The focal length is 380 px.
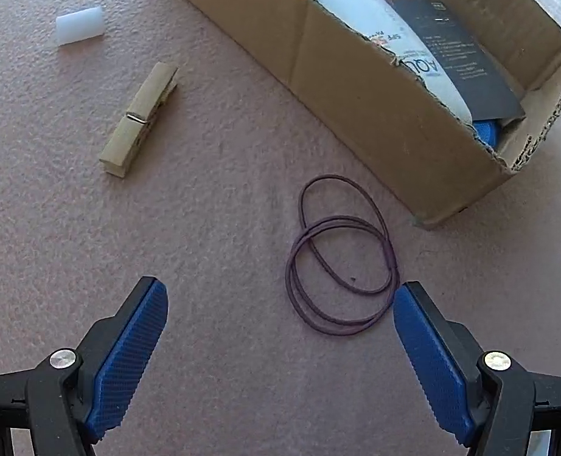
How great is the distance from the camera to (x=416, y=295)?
103 mm

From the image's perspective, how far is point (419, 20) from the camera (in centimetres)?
19.0

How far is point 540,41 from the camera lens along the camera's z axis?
0.617 feet

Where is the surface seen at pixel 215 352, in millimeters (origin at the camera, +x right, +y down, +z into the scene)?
(-25, 48, 138)

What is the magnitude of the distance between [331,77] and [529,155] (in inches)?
3.47

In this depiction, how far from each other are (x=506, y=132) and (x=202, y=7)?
193 mm

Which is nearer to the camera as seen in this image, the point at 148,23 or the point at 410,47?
the point at 410,47

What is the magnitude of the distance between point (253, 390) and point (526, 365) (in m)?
0.14

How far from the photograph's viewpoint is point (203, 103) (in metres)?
0.17

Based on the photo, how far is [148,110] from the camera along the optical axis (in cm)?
15.3

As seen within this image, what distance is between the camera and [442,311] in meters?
0.16

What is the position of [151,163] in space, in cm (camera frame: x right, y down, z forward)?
(-5.7, -2.8, 15.8)

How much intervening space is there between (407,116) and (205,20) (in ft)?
0.45

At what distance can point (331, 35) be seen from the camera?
0.13m

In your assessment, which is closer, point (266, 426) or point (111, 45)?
point (266, 426)

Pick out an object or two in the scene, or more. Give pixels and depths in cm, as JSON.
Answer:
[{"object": "wooden clothespin", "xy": [139, 119], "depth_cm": 15.1}, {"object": "pink cloth", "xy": [35, 253], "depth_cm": 13.5}]

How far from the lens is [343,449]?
13.3 centimetres

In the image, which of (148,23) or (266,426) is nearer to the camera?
(266,426)
